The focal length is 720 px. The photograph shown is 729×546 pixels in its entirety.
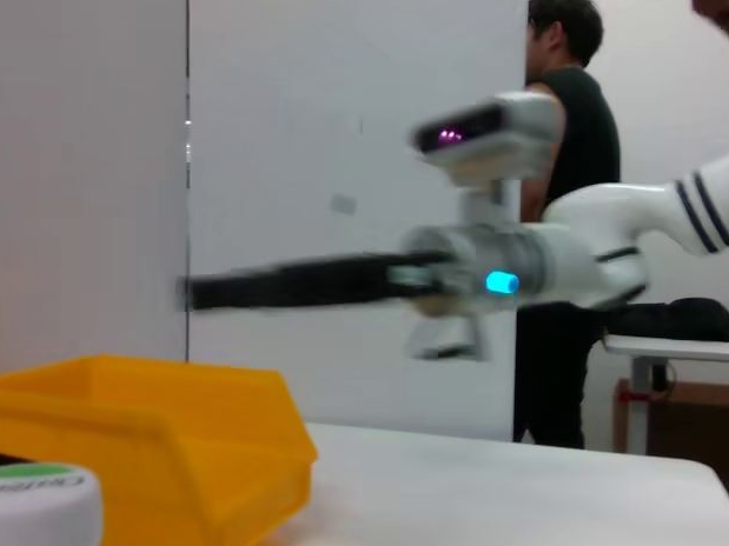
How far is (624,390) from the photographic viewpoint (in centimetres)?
269.4

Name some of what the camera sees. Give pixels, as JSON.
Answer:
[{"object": "person", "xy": [570, 168]}]

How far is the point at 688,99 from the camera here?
2.678 meters

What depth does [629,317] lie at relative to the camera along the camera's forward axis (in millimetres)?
2475

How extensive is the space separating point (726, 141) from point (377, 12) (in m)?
2.256

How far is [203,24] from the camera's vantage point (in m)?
0.875

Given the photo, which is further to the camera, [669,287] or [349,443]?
[669,287]

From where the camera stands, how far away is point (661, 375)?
8.496ft

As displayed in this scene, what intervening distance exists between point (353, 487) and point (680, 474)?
1.064 feet

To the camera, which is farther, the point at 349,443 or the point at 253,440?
the point at 349,443

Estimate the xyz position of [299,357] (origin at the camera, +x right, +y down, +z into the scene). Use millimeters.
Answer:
(-80, 104, 882)

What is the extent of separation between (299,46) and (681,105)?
2.241m

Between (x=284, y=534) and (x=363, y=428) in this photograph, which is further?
(x=363, y=428)

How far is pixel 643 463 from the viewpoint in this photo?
752 millimetres

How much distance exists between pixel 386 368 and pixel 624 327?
5.981 ft

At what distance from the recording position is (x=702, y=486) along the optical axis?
68.6 centimetres

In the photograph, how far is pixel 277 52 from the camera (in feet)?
2.820

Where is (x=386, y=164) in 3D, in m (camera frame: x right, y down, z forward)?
(0.026, -0.128, 0.843)
